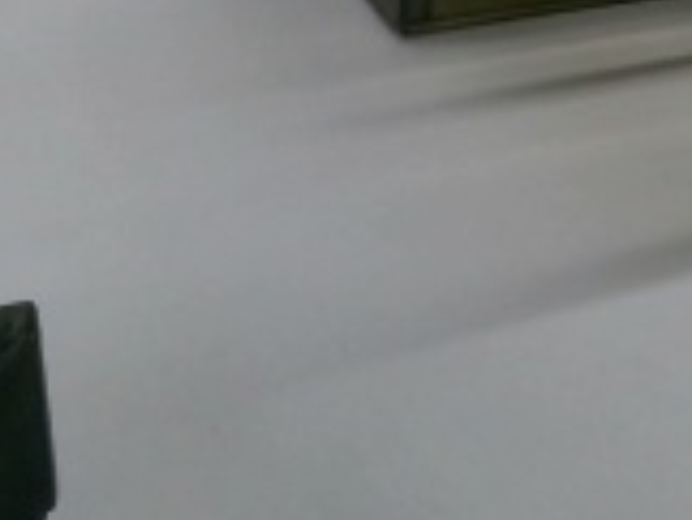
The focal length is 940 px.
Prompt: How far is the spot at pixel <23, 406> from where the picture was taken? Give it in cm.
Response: 8.3 centimetres

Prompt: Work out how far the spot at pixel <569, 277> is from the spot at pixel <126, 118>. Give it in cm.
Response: 11.2 centimetres

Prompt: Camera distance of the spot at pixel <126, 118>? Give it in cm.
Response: 22.9 centimetres

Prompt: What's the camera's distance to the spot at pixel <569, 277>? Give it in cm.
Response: 19.7 centimetres

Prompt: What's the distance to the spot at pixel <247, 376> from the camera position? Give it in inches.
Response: 6.8 inches

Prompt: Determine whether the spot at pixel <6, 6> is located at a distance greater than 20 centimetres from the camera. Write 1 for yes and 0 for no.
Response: 1

